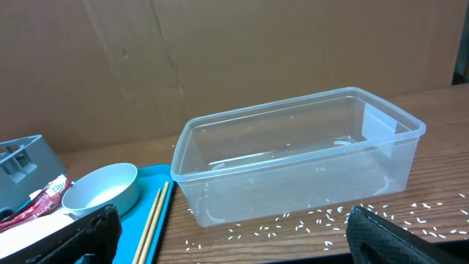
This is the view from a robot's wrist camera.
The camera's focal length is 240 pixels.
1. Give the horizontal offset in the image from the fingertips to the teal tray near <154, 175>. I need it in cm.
16.0 cm left
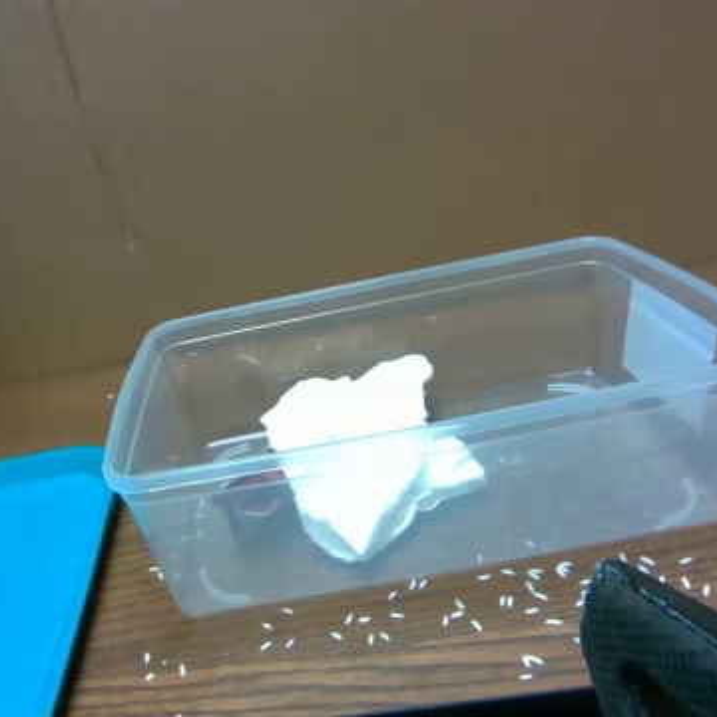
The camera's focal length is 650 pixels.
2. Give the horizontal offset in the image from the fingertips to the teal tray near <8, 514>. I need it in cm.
18.5 cm left
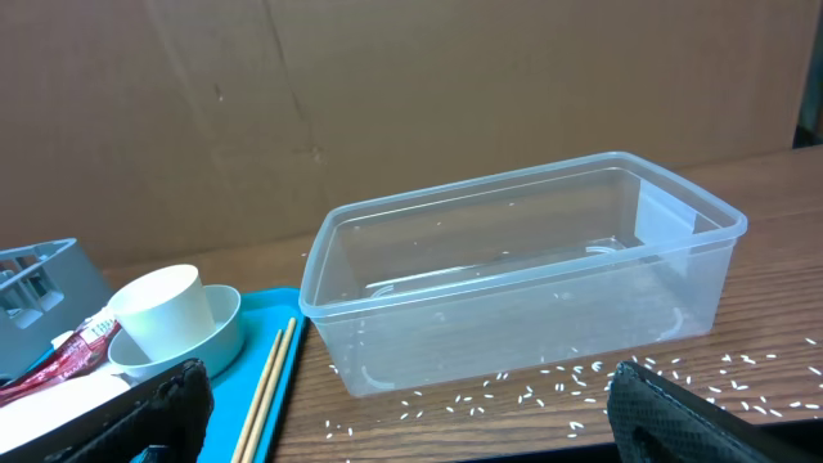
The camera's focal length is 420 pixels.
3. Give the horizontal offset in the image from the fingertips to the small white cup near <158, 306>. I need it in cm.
21.3 cm left
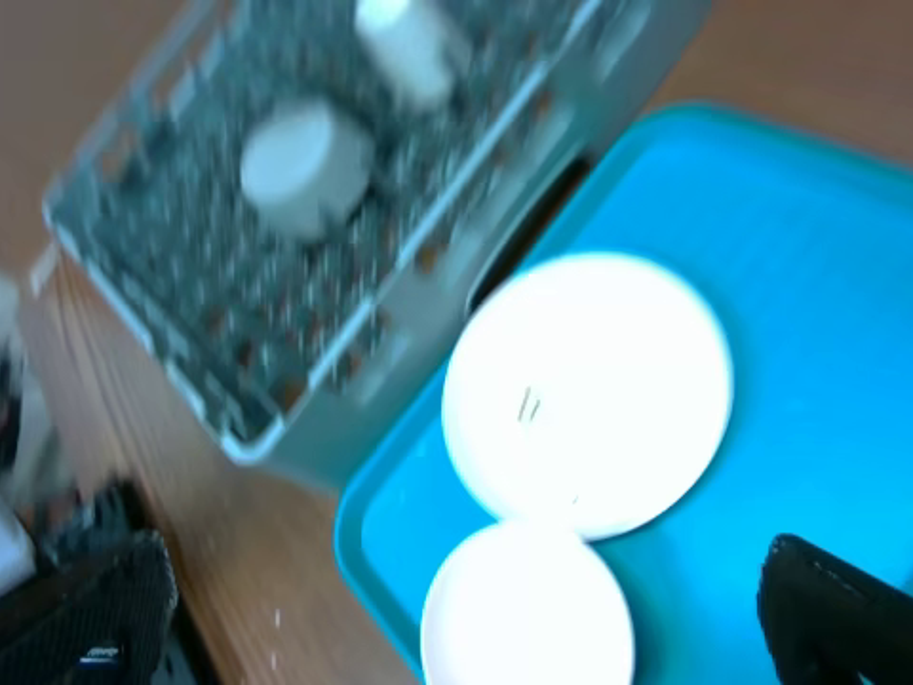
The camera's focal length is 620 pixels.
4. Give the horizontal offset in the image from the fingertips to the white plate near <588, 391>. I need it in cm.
7.8 cm right
